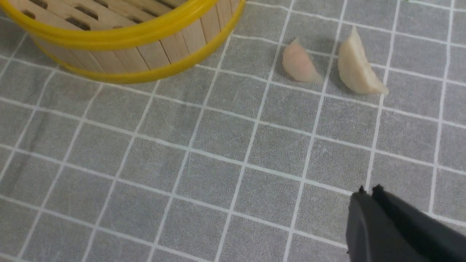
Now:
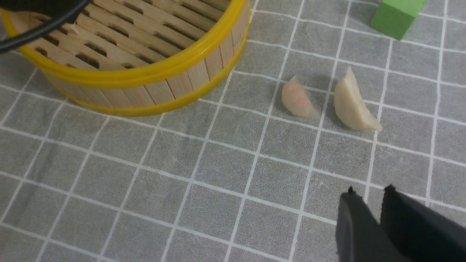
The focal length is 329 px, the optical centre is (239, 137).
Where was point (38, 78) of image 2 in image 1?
[28, 45]
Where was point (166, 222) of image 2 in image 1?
[164, 191]
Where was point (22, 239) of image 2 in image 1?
[16, 210]
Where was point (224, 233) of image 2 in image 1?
[223, 202]
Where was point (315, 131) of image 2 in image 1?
[318, 96]
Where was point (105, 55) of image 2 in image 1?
[96, 18]
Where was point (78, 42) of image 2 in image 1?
[68, 5]
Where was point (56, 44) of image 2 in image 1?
[45, 7]
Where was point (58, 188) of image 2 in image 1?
[51, 158]
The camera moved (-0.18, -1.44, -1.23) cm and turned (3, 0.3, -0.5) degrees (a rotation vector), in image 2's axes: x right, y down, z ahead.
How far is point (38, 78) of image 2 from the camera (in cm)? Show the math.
Same point in image 1: (28, 45)
Lens distortion: small
Corrected for the turn = (28, 45) rotated by (-3, -0.3, 0.5) degrees = (29, 61)
Disparity in y = 61 − 78 = -17 px
Pixels from centre = 61 − 137 = -76 px
Depth = (focal length × move down − pixels from centre × move ahead) ÷ disparity = (329 × (-1.44) − (-76) × (-1.23)) ÷ (-17) = (-473.76 − 93.48) ÷ (-17) = -567.24 ÷ (-17) = 33.4 cm
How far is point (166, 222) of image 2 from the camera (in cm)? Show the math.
Same point in image 1: (164, 191)
Lens distortion: small
Corrected for the turn = (164, 191) rotated by (-3, -0.3, 0.5) degrees = (161, 208)
Disparity in y = 208 − 222 = -14 px
Pixels from centre = 208 − 137 = 71 px
Depth = (focal length × move down − pixels from centre × move ahead) ÷ disparity = (329 × (-1.44) − 71 × (-1.23)) ÷ (-14) = (-473.76 − (-87.33)) ÷ (-14) = -386.43 ÷ (-14) = 27.6 cm
